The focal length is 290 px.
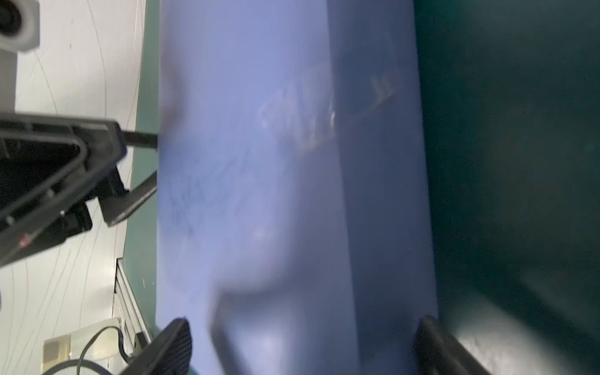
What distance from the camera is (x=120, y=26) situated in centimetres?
52.0

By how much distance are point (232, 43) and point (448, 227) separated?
4.34 inches

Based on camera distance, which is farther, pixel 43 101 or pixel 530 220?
pixel 43 101

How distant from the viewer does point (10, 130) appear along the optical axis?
118 mm

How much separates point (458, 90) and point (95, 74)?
0.622 m

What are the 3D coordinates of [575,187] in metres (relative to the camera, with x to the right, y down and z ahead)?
(0.089, 0.000, 0.093)

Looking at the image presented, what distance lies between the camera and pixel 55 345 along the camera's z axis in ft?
1.681

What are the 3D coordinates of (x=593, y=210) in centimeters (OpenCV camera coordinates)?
(9.1, 0.6, 9.0)

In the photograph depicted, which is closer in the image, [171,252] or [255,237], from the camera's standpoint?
[255,237]

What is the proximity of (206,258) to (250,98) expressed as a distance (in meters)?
0.064

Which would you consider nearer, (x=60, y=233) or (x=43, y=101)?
(x=60, y=233)

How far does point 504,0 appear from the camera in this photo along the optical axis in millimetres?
106

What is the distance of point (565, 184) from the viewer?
9.4cm

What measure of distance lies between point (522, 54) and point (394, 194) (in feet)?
0.229

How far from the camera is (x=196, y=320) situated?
124 mm

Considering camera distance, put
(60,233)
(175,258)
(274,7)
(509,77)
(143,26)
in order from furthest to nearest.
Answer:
(143,26) > (60,233) > (175,258) > (509,77) > (274,7)

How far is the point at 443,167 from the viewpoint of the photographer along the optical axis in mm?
123

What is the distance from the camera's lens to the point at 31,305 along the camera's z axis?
0.555 metres

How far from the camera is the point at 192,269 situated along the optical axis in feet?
0.420

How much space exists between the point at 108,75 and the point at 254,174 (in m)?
0.595

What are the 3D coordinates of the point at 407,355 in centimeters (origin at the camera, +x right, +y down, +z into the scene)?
(3.4, 4.9, 9.4)

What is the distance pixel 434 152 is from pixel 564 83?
1.83 inches

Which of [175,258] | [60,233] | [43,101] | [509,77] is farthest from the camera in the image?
[43,101]
